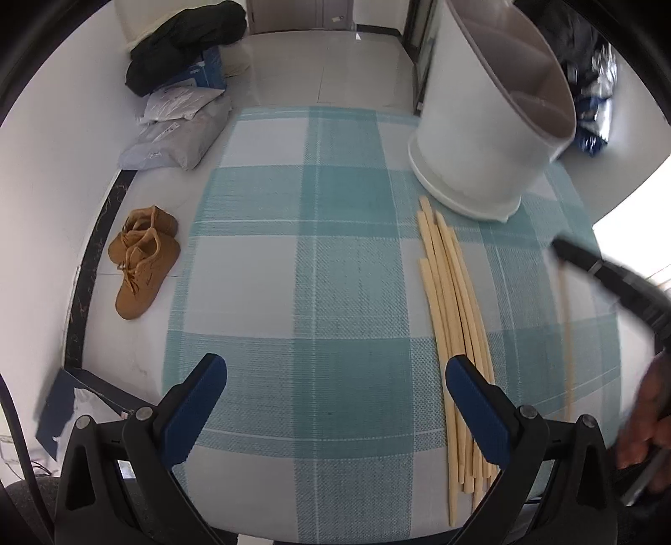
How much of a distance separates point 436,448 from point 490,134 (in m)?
0.194

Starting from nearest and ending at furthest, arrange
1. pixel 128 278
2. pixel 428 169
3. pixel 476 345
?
pixel 476 345 < pixel 428 169 < pixel 128 278

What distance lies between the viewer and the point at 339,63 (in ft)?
3.428

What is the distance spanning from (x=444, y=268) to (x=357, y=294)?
2.60 inches

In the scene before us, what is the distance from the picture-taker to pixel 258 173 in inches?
7.68

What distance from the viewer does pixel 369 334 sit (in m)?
0.156

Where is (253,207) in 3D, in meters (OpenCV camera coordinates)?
(-0.062, -0.060, 0.183)

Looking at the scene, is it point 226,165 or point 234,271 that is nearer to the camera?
point 234,271

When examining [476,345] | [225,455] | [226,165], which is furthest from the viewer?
[226,165]

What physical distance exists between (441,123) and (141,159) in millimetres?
988

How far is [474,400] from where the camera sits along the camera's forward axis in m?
0.078

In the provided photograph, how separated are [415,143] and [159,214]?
0.679m

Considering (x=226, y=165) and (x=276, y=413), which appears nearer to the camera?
(x=276, y=413)

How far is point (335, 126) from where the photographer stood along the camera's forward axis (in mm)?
222

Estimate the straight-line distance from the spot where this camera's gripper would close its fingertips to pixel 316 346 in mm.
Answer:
24

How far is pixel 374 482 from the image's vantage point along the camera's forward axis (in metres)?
0.123

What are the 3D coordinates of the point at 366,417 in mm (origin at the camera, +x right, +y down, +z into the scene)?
(19, 78, 138)

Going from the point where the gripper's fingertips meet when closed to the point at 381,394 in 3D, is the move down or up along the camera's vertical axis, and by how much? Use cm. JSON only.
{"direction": "down", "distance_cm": 3.0}

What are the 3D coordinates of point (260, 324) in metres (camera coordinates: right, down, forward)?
(-0.046, 0.024, 0.154)

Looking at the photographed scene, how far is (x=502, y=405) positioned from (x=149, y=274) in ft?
2.356

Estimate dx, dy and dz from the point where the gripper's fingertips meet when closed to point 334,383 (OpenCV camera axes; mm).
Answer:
(0, 23, 14)

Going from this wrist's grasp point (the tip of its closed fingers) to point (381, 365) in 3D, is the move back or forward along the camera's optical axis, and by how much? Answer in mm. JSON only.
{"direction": "forward", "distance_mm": 19}

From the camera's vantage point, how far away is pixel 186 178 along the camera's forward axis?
0.720 meters

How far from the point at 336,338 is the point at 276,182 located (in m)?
0.131

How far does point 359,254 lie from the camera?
17.4 centimetres

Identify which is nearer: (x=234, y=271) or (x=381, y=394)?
(x=381, y=394)

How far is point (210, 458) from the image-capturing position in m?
0.122
